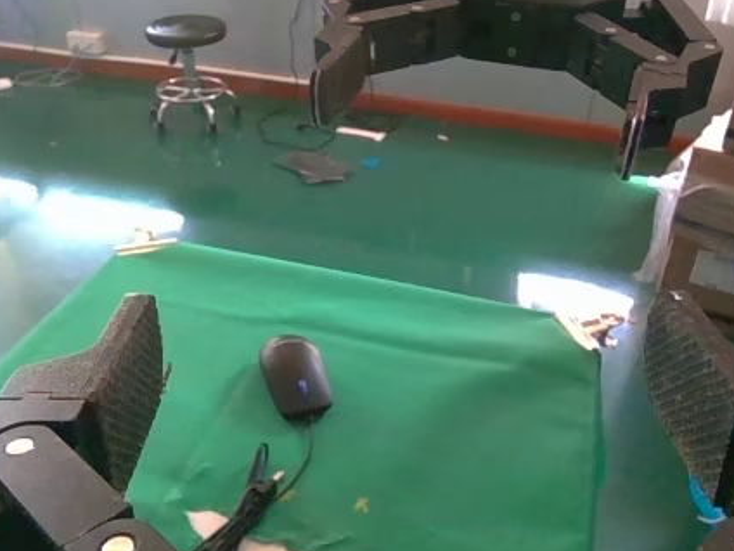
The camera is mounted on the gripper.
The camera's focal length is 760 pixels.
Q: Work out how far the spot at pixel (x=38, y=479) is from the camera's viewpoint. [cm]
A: 9.8 cm
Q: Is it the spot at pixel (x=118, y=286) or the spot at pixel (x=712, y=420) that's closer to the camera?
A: The spot at pixel (x=712, y=420)
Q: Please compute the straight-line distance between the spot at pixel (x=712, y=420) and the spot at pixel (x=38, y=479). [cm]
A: 10.5 cm
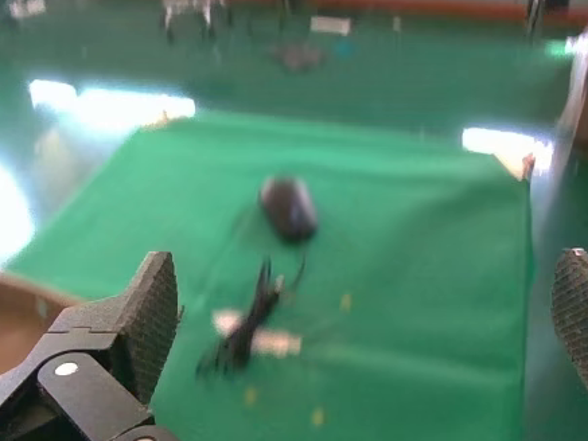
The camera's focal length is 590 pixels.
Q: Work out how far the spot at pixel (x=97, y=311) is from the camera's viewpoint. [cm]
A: 12.7 cm
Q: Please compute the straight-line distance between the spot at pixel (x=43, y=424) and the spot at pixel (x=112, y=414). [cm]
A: 1.5 cm
